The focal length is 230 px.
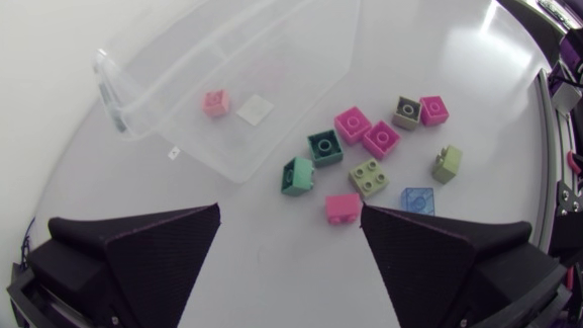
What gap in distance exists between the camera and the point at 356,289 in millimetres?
197

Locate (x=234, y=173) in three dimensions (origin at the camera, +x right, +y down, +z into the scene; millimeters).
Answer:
(-59, 10, 234)

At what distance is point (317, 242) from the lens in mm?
223

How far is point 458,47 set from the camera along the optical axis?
11.80 inches

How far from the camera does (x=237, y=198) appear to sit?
256 millimetres

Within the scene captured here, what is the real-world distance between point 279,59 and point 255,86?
0.095 feet

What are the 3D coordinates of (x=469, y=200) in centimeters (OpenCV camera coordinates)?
(20.7, 4.6, 20.6)

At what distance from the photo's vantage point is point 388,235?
0.269 feet

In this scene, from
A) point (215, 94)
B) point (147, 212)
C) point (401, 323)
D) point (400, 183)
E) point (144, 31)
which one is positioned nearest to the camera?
point (401, 323)

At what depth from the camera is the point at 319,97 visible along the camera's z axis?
0.956 ft

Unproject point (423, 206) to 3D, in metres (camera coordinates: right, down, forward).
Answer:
(0.131, 0.043, 0.198)

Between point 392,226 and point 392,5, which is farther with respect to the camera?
point 392,5

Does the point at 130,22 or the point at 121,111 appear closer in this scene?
the point at 121,111

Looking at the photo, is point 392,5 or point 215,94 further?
point 392,5

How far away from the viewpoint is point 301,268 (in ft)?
0.704

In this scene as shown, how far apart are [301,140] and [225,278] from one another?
182mm

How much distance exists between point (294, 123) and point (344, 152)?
7.1 cm

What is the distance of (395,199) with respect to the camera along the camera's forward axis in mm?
226

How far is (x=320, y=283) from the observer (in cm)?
20.5

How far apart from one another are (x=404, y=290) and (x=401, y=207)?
0.554 feet

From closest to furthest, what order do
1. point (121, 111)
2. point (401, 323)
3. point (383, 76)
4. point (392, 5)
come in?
1. point (401, 323)
2. point (121, 111)
3. point (383, 76)
4. point (392, 5)

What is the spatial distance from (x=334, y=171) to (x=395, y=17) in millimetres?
349

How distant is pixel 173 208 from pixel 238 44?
0.230 metres
